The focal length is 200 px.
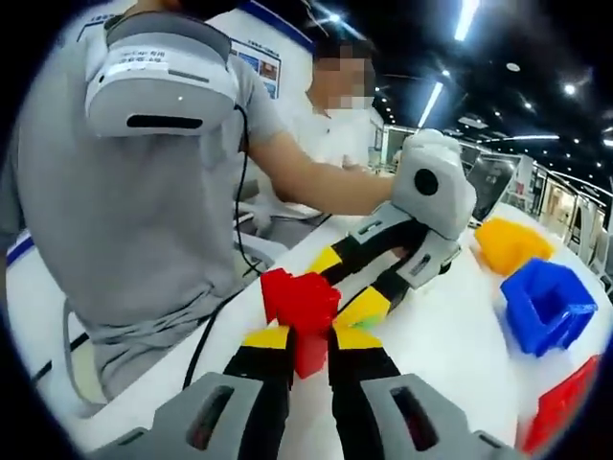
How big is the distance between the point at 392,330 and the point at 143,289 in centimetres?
29.5

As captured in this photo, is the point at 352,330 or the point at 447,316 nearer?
the point at 352,330

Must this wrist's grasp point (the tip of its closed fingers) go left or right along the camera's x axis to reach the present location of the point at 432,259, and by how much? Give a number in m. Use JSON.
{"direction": "right", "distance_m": 0.084}

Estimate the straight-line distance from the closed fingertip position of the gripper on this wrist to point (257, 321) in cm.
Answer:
8.6

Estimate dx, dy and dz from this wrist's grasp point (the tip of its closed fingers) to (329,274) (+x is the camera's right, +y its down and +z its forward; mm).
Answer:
(4, -21, 29)

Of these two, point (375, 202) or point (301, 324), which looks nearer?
point (301, 324)

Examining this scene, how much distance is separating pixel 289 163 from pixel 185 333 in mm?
330

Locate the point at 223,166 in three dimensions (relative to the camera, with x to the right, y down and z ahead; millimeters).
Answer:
(-135, -100, 282)

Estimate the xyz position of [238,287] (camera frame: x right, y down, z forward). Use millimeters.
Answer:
(-135, 107, 353)

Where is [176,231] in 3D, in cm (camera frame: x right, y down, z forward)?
(-18.0, 0.0, 23.0)

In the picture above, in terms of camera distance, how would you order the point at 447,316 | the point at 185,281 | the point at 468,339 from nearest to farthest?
the point at 468,339
the point at 447,316
the point at 185,281

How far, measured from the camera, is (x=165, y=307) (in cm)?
21.5

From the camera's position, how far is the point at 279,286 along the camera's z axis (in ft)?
0.416

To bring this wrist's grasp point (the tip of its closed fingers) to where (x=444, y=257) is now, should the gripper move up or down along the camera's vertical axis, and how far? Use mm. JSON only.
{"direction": "up", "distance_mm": 34}

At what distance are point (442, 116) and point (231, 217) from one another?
5.966 meters

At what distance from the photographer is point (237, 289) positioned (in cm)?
34.7

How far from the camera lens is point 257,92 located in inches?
11.47

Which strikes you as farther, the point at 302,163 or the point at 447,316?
the point at 302,163

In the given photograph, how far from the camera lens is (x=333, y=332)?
0.340 ft

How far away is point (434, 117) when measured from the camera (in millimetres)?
4129

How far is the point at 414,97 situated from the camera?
359.4 centimetres

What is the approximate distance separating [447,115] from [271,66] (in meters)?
4.752

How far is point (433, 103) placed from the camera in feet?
11.440

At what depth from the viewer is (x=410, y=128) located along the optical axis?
4.765 m

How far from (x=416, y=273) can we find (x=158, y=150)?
286 millimetres

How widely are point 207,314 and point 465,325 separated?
1.162 ft

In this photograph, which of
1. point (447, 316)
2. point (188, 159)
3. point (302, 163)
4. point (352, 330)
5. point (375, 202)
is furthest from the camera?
point (302, 163)
